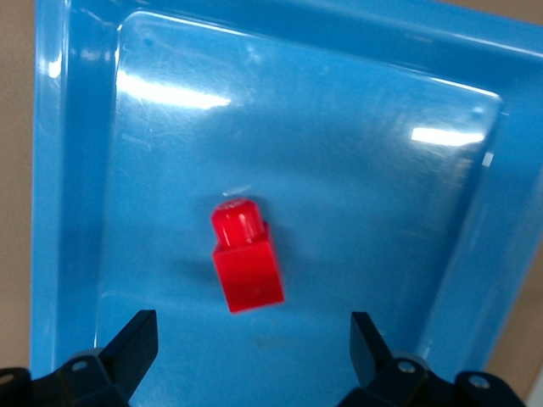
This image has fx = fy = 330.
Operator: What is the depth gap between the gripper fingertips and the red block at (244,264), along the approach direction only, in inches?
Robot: 0.4 inches
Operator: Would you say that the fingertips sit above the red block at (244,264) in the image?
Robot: no
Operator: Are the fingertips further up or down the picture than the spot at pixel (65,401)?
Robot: up
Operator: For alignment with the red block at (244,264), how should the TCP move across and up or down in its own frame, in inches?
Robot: left by 0.2 inches, then up by 1.2 inches
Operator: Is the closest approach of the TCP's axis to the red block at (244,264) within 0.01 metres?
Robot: no
